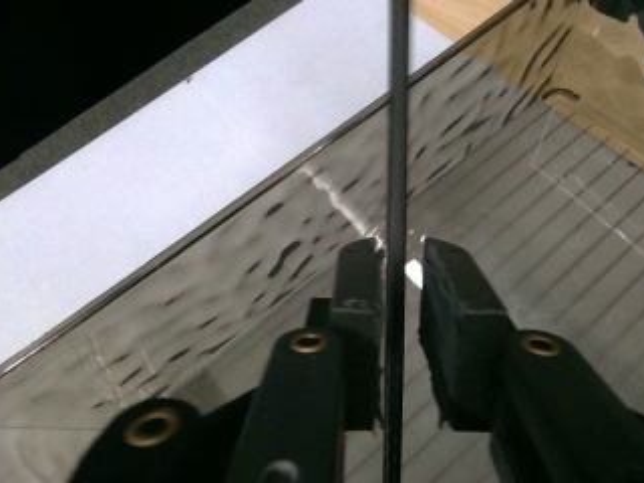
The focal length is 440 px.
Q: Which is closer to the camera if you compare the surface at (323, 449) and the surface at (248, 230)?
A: The surface at (323, 449).
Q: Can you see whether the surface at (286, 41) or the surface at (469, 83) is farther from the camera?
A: The surface at (286, 41).
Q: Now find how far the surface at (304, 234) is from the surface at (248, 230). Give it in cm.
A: 3.0 centimetres.
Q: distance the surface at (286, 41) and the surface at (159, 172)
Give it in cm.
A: 10.7 centimetres.
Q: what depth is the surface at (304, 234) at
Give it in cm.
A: 16.4 centimetres.
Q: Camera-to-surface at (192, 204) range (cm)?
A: 22.6 centimetres.
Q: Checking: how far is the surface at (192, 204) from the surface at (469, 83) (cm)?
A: 14.3 centimetres.
